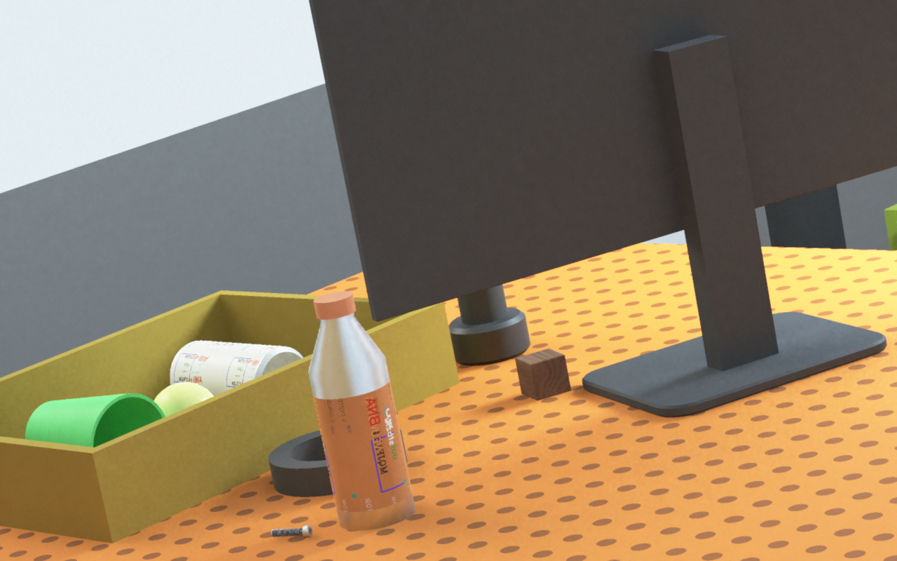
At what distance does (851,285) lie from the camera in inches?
99.88

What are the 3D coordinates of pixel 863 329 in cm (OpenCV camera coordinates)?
(34.8, 4.1, 235.3)

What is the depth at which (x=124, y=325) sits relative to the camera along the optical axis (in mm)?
5731

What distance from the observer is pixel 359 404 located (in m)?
2.08

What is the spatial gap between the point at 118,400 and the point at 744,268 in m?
0.53

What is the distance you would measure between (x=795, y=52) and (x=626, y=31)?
162mm

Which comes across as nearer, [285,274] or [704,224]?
[704,224]

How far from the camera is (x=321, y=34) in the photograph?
7.034 ft

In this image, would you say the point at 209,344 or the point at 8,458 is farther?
the point at 209,344

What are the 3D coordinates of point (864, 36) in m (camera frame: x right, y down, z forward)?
(0.350, -0.206, 2.358)

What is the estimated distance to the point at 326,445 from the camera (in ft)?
6.92

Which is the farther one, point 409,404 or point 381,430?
point 409,404

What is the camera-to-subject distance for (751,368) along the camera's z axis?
2.30 meters

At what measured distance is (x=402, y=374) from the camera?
2.41 m

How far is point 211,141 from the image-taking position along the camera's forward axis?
775.5 centimetres

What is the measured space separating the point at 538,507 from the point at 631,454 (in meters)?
0.12

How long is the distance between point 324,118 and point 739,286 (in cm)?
551.1
